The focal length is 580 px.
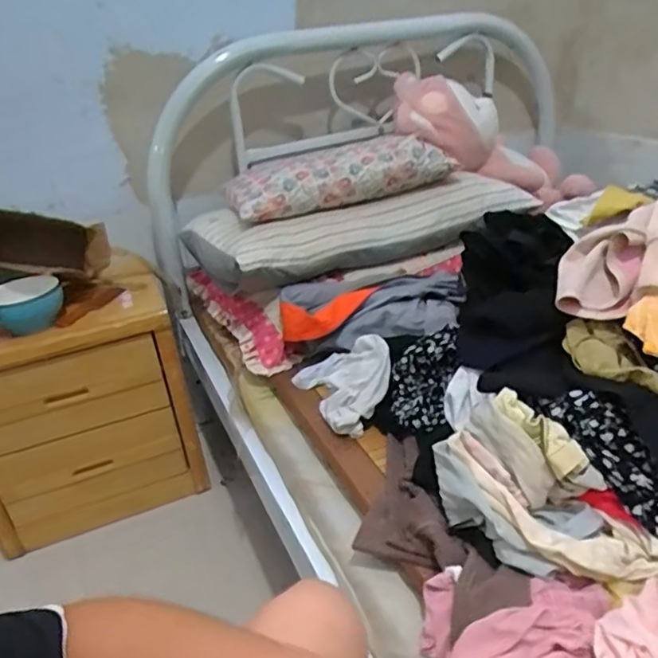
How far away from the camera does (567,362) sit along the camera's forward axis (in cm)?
72.5

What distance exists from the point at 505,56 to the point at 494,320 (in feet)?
3.775

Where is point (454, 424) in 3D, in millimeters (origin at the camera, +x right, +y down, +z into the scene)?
(168, 128, 773)

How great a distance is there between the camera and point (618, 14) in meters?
1.631

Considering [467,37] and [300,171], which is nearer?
[300,171]

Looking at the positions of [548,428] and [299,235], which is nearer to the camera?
[548,428]

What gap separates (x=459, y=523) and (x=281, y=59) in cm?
105.7

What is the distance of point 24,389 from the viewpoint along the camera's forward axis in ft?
3.647

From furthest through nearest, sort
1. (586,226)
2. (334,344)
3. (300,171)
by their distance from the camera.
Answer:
(300,171), (334,344), (586,226)

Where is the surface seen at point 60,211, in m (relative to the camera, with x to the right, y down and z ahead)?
(-0.626, -0.275, 1.350)

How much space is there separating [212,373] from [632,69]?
1.463m

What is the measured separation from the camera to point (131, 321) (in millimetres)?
1148

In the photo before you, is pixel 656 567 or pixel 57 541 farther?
pixel 57 541

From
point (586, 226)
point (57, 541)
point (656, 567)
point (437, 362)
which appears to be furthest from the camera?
point (57, 541)

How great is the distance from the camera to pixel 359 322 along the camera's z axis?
3.419 ft

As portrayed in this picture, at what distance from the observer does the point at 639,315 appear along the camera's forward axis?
0.656m

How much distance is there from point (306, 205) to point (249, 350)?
307 mm

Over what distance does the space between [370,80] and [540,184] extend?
1.647 ft

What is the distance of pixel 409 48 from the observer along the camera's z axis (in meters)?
1.463

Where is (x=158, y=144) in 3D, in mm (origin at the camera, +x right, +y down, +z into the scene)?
(-385, -416, 1303)

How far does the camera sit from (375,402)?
0.867 meters

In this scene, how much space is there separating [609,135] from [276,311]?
1.324 meters

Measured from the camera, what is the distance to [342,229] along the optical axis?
3.720 ft
